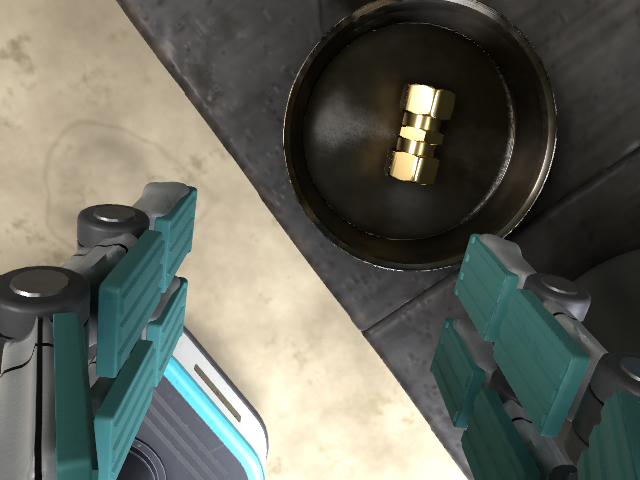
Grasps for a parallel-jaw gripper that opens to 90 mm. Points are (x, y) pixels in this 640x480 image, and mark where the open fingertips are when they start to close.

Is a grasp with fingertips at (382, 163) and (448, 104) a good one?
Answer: No

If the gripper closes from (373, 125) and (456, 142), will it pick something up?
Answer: Yes

